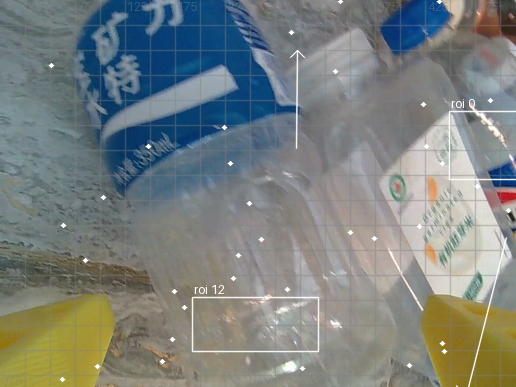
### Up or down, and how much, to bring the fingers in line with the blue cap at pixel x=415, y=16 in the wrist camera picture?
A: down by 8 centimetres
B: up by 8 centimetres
B

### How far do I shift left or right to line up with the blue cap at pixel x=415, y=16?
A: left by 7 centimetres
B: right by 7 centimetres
B

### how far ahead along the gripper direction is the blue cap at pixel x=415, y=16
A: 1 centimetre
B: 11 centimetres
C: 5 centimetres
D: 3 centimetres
B

